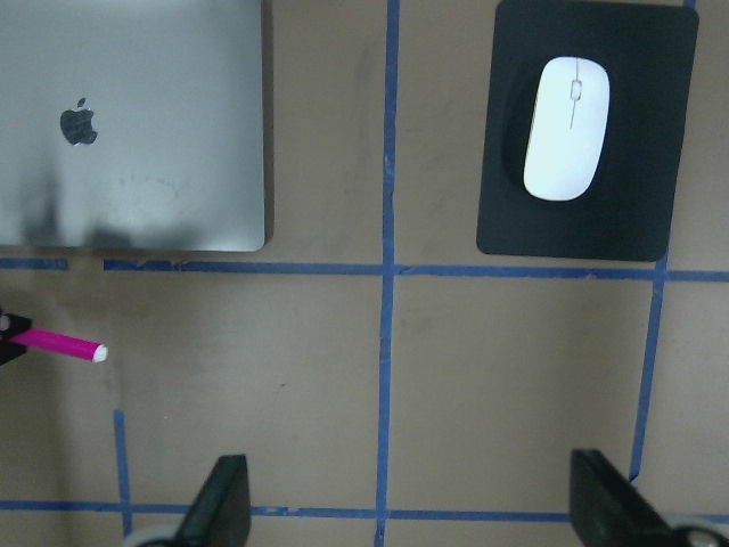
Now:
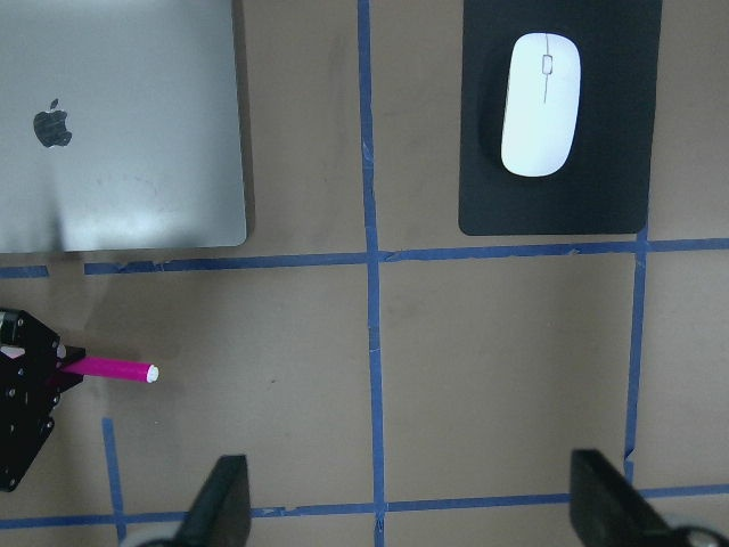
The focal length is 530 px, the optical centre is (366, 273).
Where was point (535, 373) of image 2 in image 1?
[543, 394]
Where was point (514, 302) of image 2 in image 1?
[526, 323]
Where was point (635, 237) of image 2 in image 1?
[654, 266]
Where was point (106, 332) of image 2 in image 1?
[122, 327]
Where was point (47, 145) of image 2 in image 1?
[72, 142]
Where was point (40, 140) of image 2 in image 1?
[65, 137]
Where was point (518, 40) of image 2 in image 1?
[548, 63]
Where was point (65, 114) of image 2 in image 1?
[91, 113]
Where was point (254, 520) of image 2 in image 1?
[255, 519]
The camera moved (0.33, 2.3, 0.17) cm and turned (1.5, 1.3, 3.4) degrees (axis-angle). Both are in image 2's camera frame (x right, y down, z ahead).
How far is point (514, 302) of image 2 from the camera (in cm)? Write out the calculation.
Match in image 1: (526, 323)
Lens distortion: small
Without the rotation = (526, 323) rotated by (-1.5, -1.3, -3.4) degrees = (516, 327)
Shift in y = 327 - 302 = 25 px
Pixels from centre = 327 - 273 = 54 px
Depth = (focal length * move down - pixels from centre * move ahead) / shift = (530 * 2.3 - 54 * 0.17) / 25 = (1219 - 9.18) / 25 = 1209.82 / 25 = 48.4 cm
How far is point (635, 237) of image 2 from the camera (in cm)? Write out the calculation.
Match in image 1: (654, 266)
Lens distortion: small
Without the rotation = (654, 266) rotated by (-1.5, -1.3, -3.4) degrees = (638, 263)
Shift in y = 263 - 237 = 26 px
Pixels from centre = 263 - 273 = -10 px
Depth = (focal length * move down - pixels from centre * move ahead) / shift = (530 * 2.3 - (-10) * 0.17) / 26 = (1219 - (-1.7)) / 26 = 1220.7 / 26 = 47.0 cm
